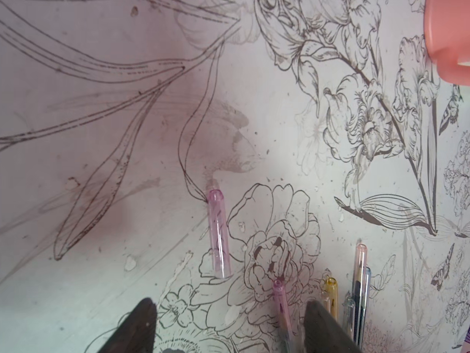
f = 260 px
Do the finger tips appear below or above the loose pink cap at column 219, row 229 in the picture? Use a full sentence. In the picture, the finger tips are below the loose pink cap at column 219, row 229.
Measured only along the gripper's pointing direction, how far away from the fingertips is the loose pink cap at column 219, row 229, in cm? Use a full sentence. The along-axis distance from the fingertips to the loose pink cap at column 219, row 229 works out to 5.5 cm.
